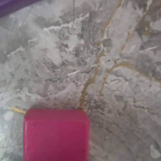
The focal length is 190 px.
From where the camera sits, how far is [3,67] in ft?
0.293

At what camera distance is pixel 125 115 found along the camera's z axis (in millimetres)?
98

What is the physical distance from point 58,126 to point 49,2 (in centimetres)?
5.5

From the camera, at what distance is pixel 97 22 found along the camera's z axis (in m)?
0.091

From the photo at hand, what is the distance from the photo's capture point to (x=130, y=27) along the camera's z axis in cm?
9.3

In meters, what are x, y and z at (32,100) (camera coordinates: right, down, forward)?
(-0.025, 0.010, 0.093)

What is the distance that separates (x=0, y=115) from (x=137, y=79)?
0.071m

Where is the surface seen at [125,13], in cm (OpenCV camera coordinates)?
(2.1, -3.0, 9.2)

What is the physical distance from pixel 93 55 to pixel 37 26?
0.031 meters

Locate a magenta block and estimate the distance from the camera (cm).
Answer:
(55, 134), 8.0 cm

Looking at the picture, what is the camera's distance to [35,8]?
8.7 cm

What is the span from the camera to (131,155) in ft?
0.333

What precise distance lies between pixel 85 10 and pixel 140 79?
0.136ft

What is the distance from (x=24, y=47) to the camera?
0.292ft

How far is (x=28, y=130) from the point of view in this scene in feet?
0.255

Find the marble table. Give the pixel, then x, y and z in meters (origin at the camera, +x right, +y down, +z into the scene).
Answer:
(116, 36), at (0.017, -0.020, 0.093)
